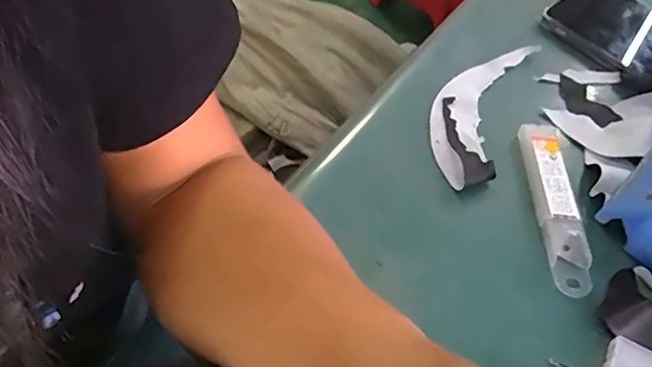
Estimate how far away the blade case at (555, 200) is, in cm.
36.9
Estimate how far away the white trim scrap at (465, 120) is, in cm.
41.4
